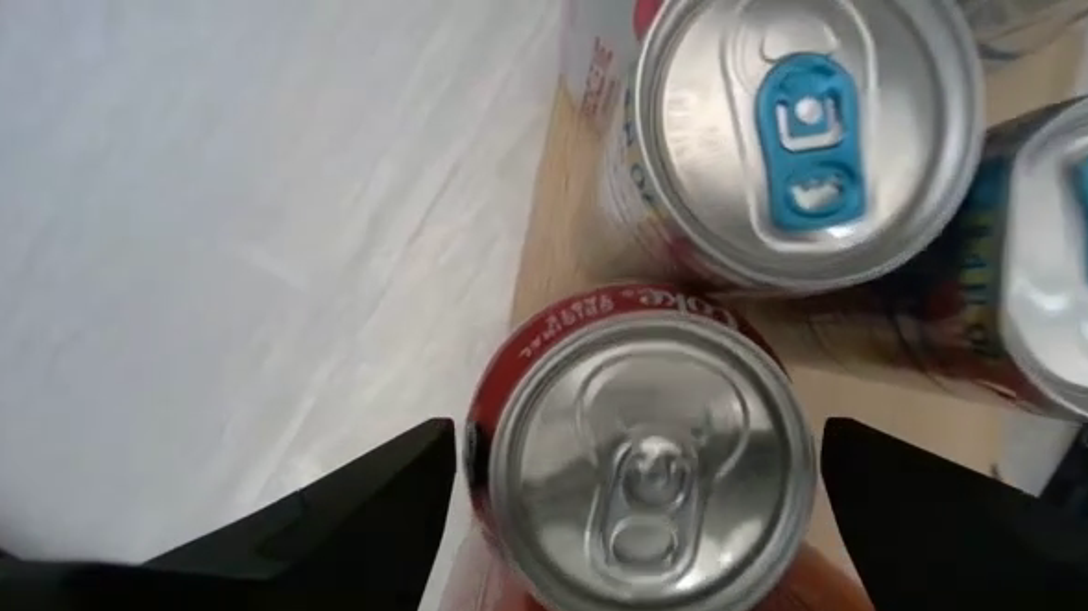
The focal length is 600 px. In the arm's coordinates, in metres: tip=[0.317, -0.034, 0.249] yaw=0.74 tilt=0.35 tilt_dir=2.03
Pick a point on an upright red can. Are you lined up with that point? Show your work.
Upright red can: at (638, 469)
Where the gripper would land: (633, 442)
Offset right in the picture ≈ -0.002 m
Offset up in the picture ≈ -0.002 m
Picture right, in the arm's axes = (cos(yaw), sin(yaw)) = (cos(0.74), sin(0.74)) = (0.738, 0.674)
Picture up, in the arm's axes = (-sin(yaw), cos(yaw)) = (-0.674, 0.738)
Move = offset right · picture right + offset up · picture up = -0.002 · (0.738, 0.674) + (-0.002) · (-0.674, 0.738) = (0.000, -0.003) m
Goal = tip + move = (0.317, -0.034) + (0.000, -0.003) = (0.317, -0.037) m
Distance to move = √(0.000² + (-0.003)²) = 0.003 m
Lined up (within 0.02 m)? 0.003 < 0.02, so yes
